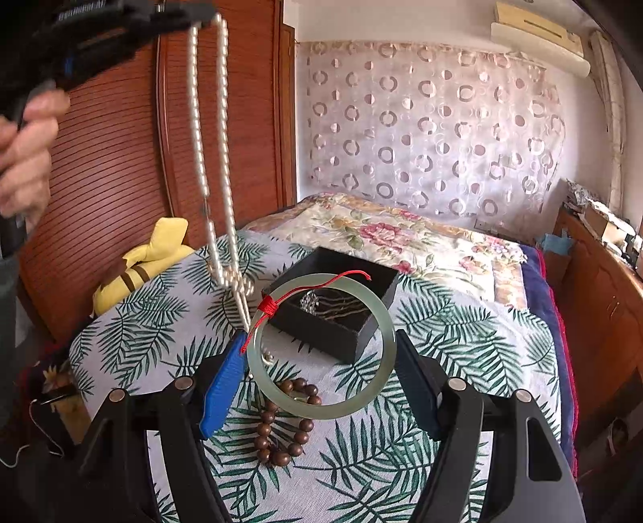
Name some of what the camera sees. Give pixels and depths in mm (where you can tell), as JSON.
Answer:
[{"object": "jade bangle", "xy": [321, 348]}, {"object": "silver chain", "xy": [309, 303]}, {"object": "red cord", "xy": [267, 305]}, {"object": "leaf-print bed cover", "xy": [462, 362], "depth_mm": 250}]

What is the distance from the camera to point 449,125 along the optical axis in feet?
4.884

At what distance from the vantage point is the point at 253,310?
1.106ft

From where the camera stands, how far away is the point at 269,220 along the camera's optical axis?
46.11 inches

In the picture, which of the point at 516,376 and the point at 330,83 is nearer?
the point at 516,376

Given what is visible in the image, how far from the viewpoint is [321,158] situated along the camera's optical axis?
2.177 m

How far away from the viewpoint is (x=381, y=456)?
0.172 meters

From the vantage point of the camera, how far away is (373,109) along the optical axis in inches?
67.32

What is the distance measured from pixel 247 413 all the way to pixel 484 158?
211.1 cm

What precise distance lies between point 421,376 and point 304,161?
2476mm

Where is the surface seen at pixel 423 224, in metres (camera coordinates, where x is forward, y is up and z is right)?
(1.290, 0.265, 0.580)

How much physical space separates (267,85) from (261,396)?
1391mm

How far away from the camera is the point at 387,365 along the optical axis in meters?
0.106

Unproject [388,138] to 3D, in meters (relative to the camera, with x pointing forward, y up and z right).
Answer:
(1.794, 1.104, 0.569)

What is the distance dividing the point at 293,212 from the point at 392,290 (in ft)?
3.624

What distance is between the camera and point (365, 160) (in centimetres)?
199.6

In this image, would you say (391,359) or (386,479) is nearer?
(391,359)

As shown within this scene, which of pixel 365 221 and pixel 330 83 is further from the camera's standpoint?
pixel 330 83
